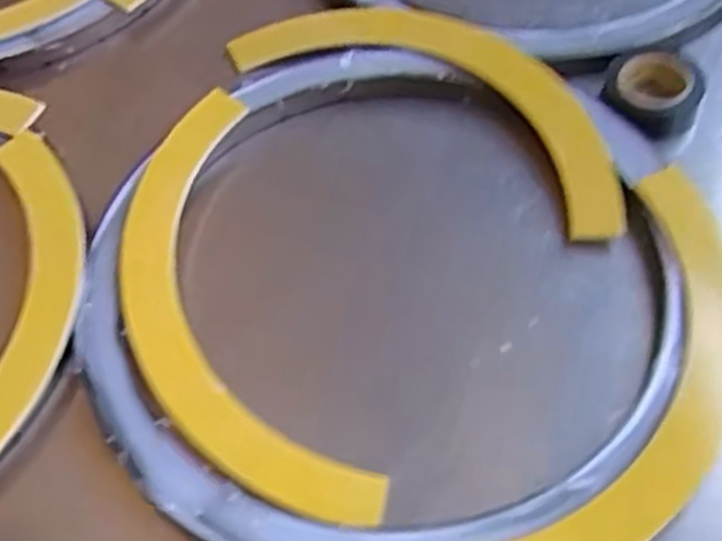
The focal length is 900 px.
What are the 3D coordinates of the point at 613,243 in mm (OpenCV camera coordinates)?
(142, -15, 501)

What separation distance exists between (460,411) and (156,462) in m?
0.150

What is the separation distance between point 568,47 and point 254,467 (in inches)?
13.39

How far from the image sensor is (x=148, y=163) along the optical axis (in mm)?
535

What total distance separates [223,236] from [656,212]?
25.0 centimetres

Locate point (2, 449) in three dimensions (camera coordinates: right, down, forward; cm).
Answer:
(-18.5, 9.2, 46.7)

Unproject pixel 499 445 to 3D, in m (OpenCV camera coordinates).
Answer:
(0.067, 0.084, 0.429)

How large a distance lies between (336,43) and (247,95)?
0.073 meters

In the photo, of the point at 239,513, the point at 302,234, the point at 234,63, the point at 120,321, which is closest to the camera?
the point at 239,513

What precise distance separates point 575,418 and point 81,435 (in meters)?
0.244

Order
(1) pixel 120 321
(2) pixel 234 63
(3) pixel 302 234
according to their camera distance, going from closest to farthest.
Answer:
1. (1) pixel 120 321
2. (3) pixel 302 234
3. (2) pixel 234 63

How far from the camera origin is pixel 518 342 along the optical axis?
0.470 meters

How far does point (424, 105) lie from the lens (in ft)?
1.889

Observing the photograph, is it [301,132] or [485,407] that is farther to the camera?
[301,132]

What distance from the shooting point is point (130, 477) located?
434 mm

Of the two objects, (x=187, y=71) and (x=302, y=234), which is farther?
(x=187, y=71)

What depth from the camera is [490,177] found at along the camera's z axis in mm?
546

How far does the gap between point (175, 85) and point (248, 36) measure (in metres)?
0.064

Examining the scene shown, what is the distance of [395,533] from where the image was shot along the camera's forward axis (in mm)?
403

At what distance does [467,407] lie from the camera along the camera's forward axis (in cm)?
44.8

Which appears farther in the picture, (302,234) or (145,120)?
(145,120)

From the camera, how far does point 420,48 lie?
1.914ft

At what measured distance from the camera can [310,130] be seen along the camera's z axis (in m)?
0.576
